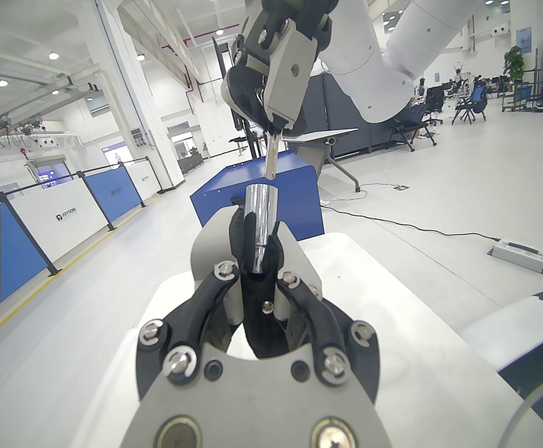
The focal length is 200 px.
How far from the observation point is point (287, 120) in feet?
0.382

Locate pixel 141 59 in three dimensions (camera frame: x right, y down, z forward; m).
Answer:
(-3.176, -4.515, 5.128)

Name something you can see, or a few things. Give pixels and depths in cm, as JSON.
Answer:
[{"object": "silver metal key", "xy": [271, 157], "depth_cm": 13.0}]

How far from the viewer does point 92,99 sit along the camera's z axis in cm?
486.2

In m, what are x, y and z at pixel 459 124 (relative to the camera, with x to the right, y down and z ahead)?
(4.640, -2.384, 4.344)

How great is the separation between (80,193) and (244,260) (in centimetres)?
452.3

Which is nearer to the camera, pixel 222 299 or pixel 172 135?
pixel 222 299

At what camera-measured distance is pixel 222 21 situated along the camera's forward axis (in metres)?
5.131

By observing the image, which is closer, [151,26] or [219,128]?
[151,26]

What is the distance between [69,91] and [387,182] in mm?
7034

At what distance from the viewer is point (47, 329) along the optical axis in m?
1.532

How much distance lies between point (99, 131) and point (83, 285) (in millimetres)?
5079

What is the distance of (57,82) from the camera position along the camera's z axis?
4.159 m

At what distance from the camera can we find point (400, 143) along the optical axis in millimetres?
4009

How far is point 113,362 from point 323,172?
3.844m

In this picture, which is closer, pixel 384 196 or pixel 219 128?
pixel 384 196

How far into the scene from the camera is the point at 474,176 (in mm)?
2065

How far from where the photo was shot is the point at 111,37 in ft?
12.215
